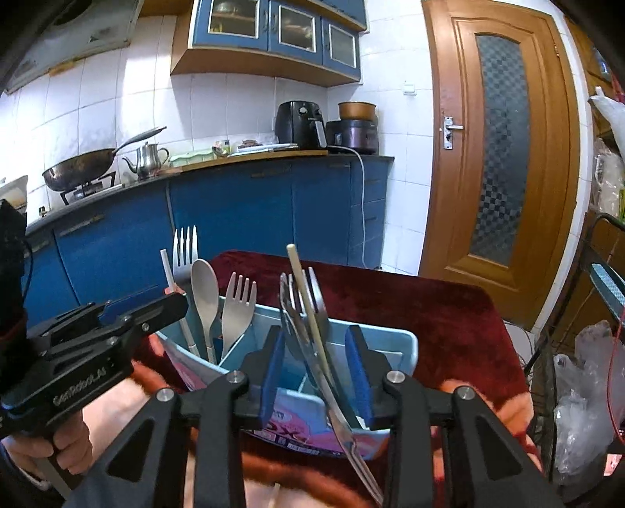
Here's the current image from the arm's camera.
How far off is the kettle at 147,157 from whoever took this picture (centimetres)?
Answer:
76.1 centimetres
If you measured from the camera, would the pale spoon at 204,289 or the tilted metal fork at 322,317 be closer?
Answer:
the tilted metal fork
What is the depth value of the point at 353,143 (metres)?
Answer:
1.193 metres
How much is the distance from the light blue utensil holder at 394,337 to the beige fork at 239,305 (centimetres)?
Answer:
11.7 centimetres
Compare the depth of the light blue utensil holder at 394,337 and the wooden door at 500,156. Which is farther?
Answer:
the wooden door
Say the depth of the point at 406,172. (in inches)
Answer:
50.7 inches
